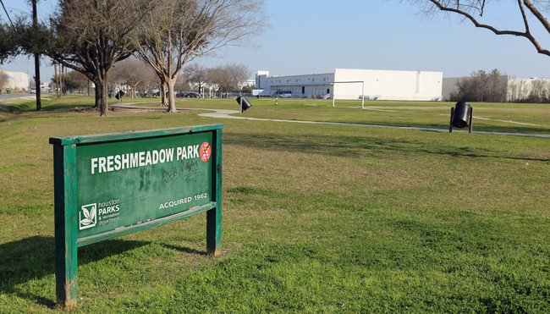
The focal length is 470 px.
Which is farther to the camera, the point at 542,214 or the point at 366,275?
the point at 542,214

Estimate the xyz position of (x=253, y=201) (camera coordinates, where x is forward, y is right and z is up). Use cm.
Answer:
(725, -34, -68)

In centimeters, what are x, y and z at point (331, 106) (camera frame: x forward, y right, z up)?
(5038, 607, 548)

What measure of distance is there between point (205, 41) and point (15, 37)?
12.8 m

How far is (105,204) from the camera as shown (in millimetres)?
3486

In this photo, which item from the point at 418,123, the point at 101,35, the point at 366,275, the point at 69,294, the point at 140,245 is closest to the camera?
the point at 69,294

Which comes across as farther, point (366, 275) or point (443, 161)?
point (443, 161)

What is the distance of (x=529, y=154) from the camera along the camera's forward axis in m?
13.2

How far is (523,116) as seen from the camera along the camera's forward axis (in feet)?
116

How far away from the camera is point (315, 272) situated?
4230mm

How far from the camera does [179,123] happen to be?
899 inches

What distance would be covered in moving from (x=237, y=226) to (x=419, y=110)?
40.7m

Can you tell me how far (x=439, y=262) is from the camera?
4477mm

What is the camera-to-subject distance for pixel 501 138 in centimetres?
1773

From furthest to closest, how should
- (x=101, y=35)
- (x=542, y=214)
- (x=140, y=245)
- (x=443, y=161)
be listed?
(x=101, y=35) → (x=443, y=161) → (x=542, y=214) → (x=140, y=245)

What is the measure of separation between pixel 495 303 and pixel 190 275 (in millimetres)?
2501

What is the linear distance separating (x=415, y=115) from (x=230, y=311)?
32607 millimetres

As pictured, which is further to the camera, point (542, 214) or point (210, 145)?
point (542, 214)

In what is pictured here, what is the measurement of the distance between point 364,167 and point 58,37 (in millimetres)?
28353

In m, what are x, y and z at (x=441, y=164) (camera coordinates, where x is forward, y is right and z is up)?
(11.11, 3.96, -0.18)

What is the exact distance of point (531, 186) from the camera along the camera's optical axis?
863cm

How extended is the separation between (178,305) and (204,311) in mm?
218

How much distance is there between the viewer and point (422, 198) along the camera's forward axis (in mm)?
7562
